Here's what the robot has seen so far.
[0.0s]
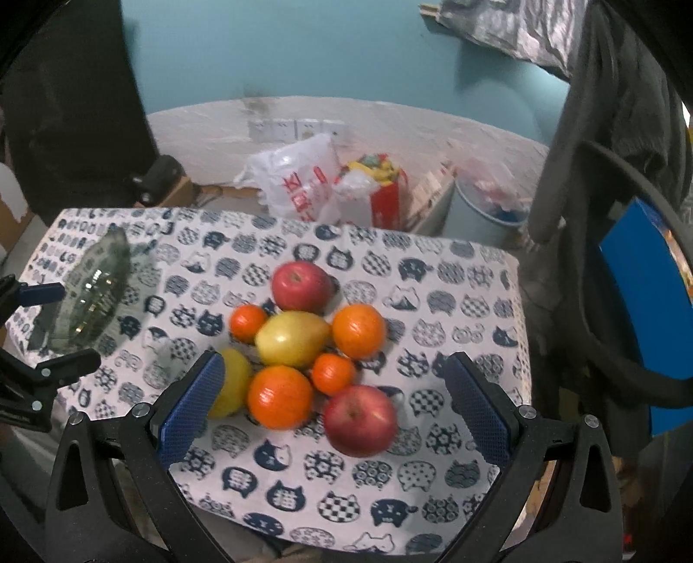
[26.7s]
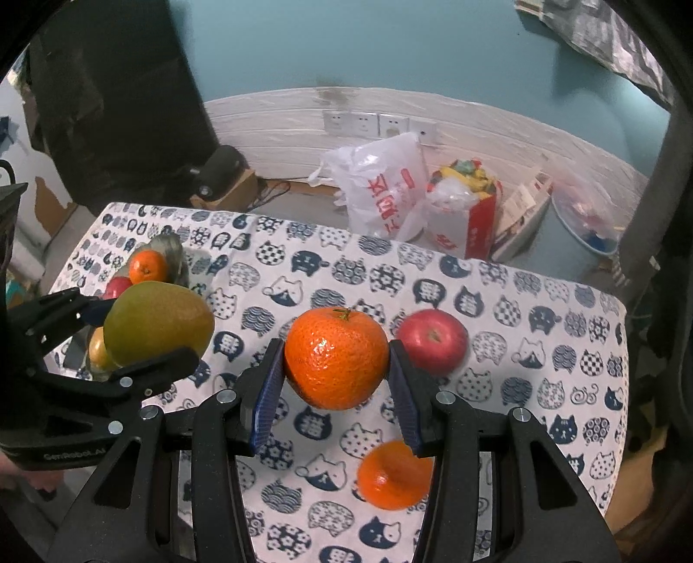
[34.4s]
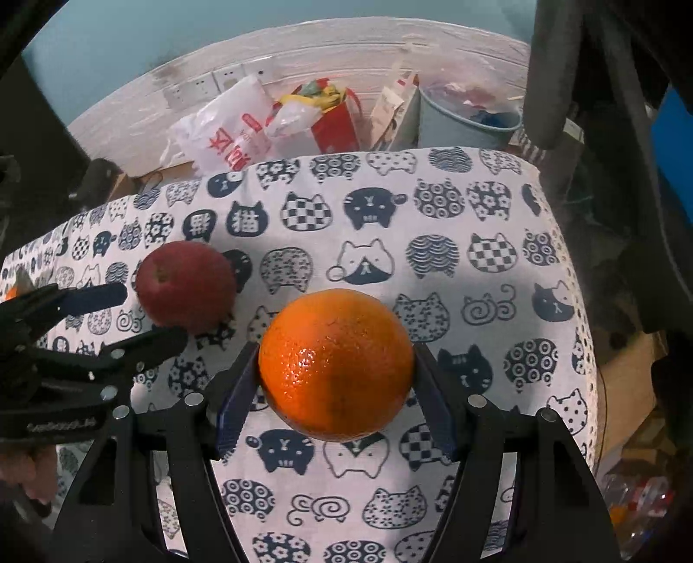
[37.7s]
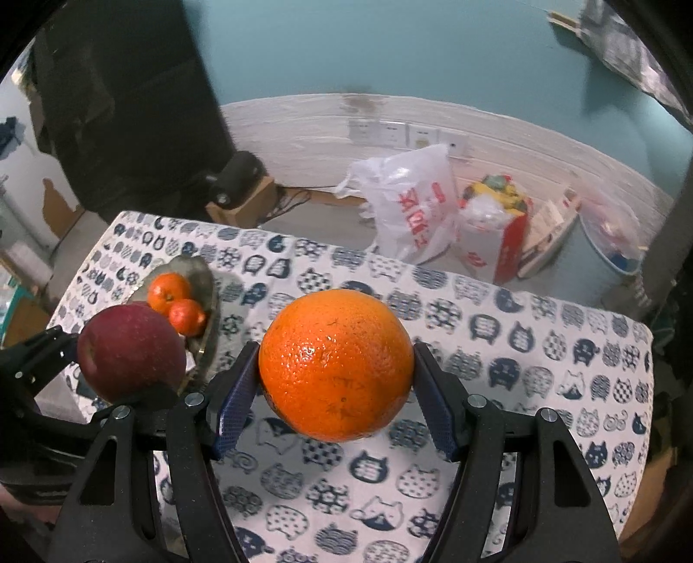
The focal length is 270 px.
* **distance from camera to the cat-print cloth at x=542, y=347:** 23.1 centimeters
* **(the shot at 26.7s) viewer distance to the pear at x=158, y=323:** 12.0 centimeters
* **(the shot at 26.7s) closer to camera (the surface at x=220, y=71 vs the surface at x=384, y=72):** the surface at x=384, y=72
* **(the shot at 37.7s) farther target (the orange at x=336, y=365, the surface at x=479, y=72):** the surface at x=479, y=72
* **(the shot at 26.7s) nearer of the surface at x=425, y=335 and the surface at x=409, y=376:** the surface at x=409, y=376
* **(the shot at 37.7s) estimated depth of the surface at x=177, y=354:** 12.9 centimeters
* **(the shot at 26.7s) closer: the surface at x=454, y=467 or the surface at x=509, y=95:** the surface at x=454, y=467
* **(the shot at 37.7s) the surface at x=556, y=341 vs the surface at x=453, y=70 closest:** the surface at x=556, y=341
